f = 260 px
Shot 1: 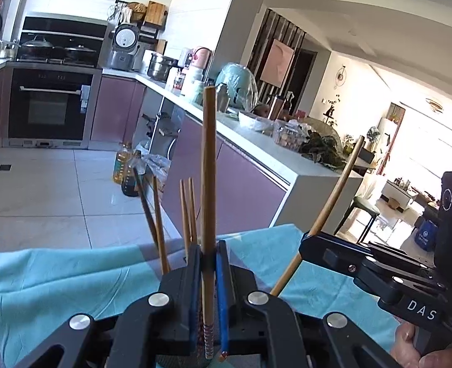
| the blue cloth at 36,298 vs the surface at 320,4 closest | the blue cloth at 36,298 |
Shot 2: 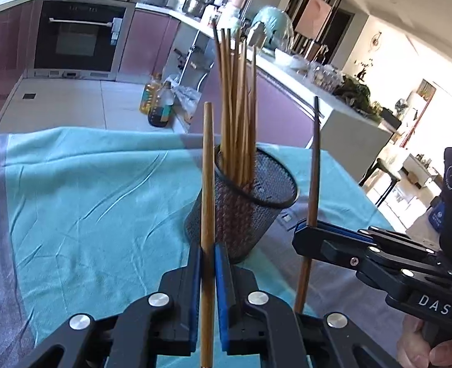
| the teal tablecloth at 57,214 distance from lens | 0.20 meters |
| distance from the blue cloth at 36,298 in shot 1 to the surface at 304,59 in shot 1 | 4.82 meters |
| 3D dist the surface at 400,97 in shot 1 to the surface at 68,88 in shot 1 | 5.98 meters |
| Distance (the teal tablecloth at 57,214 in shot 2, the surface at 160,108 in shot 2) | 1.71 meters |
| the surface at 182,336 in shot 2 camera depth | 0.07 meters |
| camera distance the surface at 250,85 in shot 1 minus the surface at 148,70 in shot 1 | -0.26 meters |
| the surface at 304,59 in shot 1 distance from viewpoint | 4.08 meters |
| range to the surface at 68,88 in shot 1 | 1.82 meters |
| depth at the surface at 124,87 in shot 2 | 2.13 meters |
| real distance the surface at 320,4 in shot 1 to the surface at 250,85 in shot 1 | 1.67 meters |
